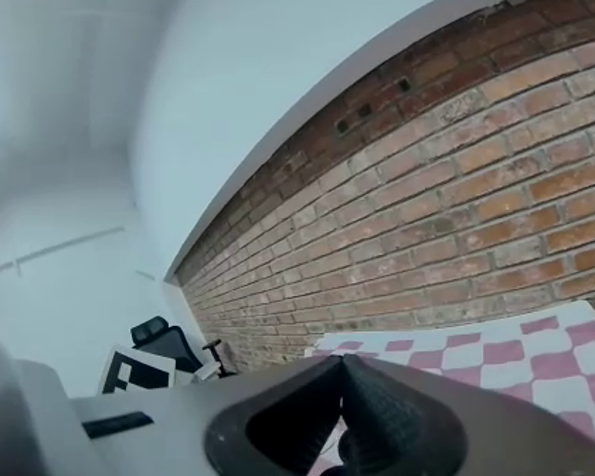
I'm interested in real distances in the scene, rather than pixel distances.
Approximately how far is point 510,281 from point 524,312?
89 mm

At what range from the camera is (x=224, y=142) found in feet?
2.371

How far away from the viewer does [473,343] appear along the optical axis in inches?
13.10

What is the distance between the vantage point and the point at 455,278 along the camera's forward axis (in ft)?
1.380

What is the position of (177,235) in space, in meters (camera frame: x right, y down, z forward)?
(-0.753, -0.020, 1.323)

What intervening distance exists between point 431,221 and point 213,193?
0.777m

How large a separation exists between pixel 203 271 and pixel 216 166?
0.988 m

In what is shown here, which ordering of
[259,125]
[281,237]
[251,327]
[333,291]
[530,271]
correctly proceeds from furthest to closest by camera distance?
[251,327] > [281,237] > [333,291] > [259,125] > [530,271]

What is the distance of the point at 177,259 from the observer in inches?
63.93

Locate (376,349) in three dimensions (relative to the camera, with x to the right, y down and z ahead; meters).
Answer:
(0.213, 0.318, 0.532)

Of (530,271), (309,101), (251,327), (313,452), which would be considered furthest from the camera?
(251,327)

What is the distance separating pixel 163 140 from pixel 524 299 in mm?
1756

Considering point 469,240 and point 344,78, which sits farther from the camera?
point 344,78

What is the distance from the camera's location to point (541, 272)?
10.65 inches

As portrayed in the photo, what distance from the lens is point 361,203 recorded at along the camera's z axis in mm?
563

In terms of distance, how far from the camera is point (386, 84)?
0.439 meters

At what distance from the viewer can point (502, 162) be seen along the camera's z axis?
30.3cm

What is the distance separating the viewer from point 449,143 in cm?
37.4

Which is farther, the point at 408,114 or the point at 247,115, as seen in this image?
the point at 247,115

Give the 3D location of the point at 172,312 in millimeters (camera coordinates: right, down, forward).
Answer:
(-1371, 762, 2164)

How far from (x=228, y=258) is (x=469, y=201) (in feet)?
3.721

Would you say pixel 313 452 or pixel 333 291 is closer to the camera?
pixel 313 452

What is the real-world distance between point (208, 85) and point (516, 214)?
1050mm
